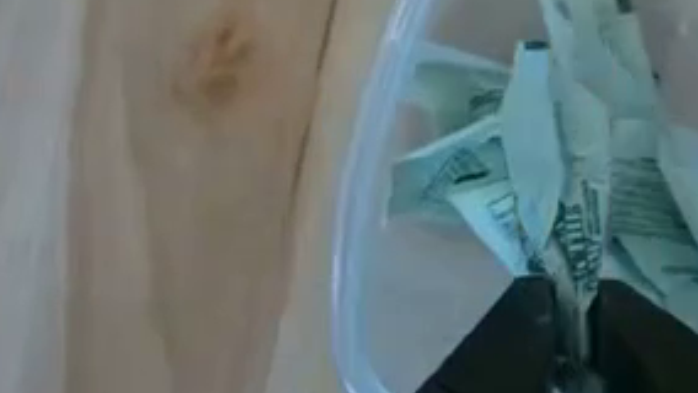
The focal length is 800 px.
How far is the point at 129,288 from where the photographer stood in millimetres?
155

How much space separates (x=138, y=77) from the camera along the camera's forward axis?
0.143m

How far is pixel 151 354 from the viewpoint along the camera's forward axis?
15.8 centimetres

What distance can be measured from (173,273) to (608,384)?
91 millimetres

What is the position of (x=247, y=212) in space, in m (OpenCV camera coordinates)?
(-0.018, 0.003, 0.152)

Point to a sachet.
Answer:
(556, 180)

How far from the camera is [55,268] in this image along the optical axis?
0.500ft

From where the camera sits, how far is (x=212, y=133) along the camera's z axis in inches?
5.79

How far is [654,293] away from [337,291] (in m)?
0.065

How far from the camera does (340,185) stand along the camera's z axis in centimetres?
15.1

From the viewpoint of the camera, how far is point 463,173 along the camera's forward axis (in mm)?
136

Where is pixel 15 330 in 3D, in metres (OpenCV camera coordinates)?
(-0.058, 0.024, 0.155)

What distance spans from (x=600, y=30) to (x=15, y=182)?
0.103 meters

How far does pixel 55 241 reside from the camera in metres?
0.151

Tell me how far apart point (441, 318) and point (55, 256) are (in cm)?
7.1
